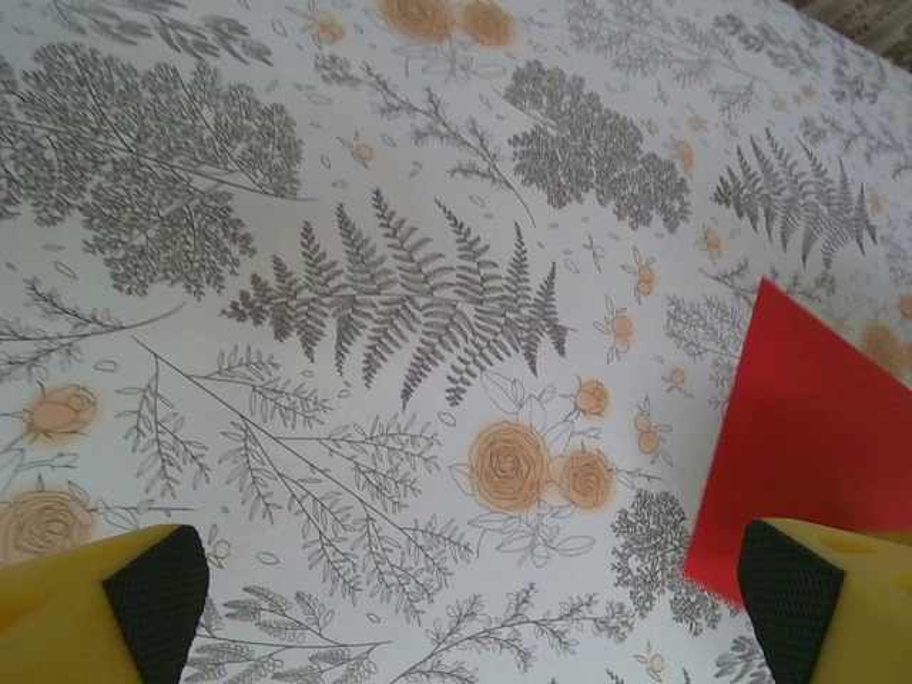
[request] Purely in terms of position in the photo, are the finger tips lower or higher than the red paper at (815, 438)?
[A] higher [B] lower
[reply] B
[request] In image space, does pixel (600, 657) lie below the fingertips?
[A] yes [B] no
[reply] A
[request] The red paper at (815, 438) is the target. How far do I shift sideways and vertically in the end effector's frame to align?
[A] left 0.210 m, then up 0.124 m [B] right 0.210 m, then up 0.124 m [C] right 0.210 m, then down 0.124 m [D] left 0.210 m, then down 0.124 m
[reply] C
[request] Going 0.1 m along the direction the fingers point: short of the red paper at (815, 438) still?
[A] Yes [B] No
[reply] A
